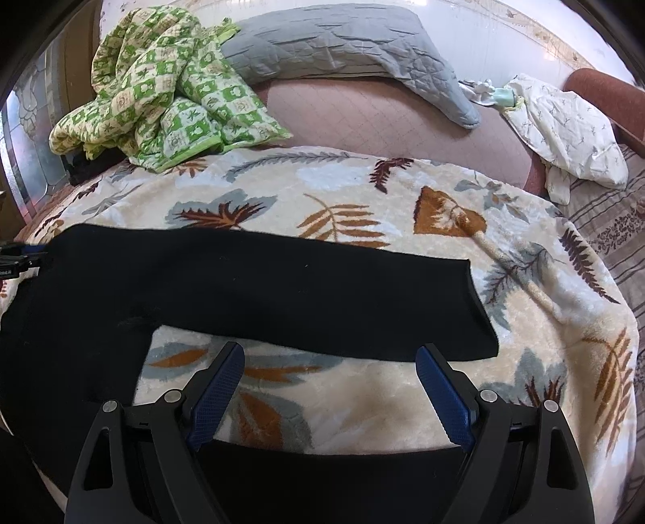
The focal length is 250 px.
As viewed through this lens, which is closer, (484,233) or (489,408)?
(489,408)

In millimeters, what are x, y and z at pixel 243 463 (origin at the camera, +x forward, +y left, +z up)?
(113, 52, -113)

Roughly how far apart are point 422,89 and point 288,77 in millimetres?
273

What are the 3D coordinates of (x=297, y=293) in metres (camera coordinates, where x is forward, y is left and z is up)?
(0.197, 0.025, -0.013)

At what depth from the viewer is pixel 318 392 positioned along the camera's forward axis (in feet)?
0.508

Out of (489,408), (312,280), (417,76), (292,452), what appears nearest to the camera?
(489,408)

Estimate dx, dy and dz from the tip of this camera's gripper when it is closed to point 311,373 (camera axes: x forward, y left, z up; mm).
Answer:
(34, 13, -31)

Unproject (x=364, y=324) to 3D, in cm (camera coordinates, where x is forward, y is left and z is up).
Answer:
(18.7, -2.7, -3.6)

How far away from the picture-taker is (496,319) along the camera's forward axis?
0.201 meters

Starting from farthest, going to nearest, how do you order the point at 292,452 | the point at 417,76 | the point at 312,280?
1. the point at 417,76
2. the point at 312,280
3. the point at 292,452

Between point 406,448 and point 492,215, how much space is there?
13.87 inches

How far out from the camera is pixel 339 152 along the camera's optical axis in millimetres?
428

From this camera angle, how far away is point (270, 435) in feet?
0.431

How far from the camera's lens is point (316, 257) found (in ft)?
0.732

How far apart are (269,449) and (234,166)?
1.279 feet

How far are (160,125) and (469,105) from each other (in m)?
0.625

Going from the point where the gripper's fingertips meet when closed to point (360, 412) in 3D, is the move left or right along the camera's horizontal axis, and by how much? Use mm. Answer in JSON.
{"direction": "right", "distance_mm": 20}

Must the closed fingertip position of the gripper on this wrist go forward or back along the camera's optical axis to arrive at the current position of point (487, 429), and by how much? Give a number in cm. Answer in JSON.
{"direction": "back", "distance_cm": 7.7}

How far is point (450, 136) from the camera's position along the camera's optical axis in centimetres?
40.9

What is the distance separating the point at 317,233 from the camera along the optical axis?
0.859 ft

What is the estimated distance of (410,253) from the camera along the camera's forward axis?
25.5 centimetres

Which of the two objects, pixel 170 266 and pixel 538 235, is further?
pixel 538 235

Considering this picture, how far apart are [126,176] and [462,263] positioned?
604mm

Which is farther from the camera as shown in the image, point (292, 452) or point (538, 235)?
point (538, 235)

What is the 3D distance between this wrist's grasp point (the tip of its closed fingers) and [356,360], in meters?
0.053

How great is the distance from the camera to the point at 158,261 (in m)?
0.189

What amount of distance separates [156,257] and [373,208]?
0.830ft
